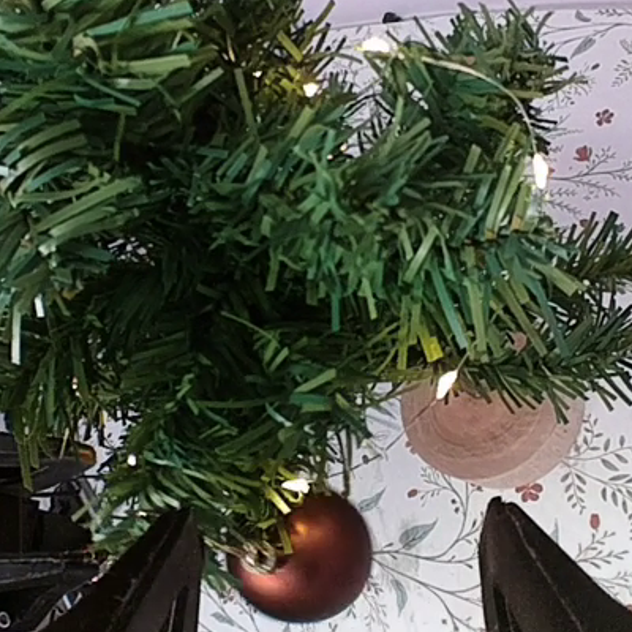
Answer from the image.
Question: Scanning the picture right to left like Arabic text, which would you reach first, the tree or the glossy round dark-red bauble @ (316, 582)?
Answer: the glossy round dark-red bauble

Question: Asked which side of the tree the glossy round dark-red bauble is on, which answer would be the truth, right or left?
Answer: right

